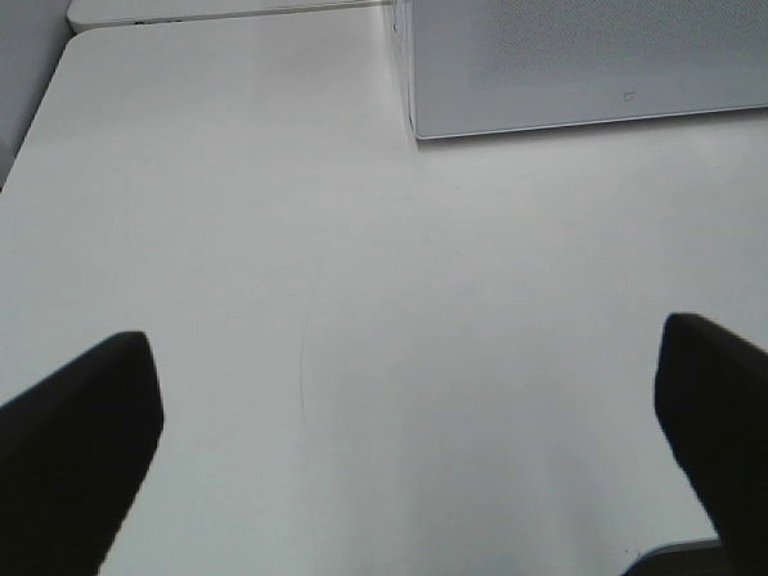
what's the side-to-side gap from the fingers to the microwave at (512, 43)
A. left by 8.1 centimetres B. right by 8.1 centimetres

B.

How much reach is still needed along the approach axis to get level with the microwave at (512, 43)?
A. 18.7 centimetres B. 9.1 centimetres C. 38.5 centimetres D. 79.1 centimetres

C.

